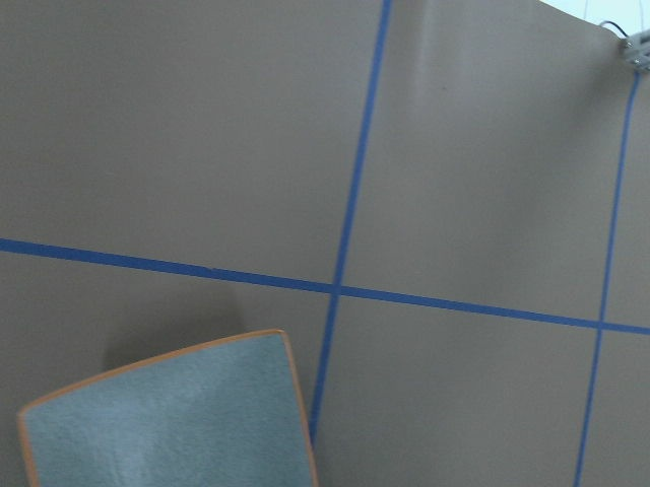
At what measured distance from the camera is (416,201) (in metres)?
0.537

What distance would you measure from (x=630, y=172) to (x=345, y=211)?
17.59 inches

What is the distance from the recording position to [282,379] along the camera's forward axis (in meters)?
0.419

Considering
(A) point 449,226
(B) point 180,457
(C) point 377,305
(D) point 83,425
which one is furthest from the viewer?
(A) point 449,226

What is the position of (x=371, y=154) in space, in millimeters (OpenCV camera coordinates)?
(50, -99, 515)

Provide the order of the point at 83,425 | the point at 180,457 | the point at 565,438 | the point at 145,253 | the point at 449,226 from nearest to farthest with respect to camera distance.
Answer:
the point at 83,425 → the point at 180,457 → the point at 145,253 → the point at 449,226 → the point at 565,438

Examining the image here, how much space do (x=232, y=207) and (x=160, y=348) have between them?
0.485 ft

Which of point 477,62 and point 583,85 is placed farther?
point 583,85

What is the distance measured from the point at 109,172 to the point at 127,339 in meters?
0.150

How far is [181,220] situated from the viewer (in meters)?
0.442

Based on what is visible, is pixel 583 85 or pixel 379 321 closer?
pixel 379 321

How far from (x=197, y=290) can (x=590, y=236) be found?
521mm

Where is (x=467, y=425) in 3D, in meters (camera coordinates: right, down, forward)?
(0.172, 0.217, 0.568)

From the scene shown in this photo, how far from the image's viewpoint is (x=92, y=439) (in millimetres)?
368

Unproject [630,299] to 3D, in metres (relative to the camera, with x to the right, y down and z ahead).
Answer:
(0.435, 0.078, 0.671)

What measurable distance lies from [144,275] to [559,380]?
533mm

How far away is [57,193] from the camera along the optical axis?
40.4cm

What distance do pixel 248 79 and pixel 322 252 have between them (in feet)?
0.616

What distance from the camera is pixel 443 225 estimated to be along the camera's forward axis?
21.68 inches

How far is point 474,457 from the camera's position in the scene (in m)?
0.572

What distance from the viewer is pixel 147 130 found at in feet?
1.411

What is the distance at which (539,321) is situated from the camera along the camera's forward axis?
0.608 m

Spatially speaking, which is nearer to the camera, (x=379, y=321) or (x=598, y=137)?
(x=379, y=321)
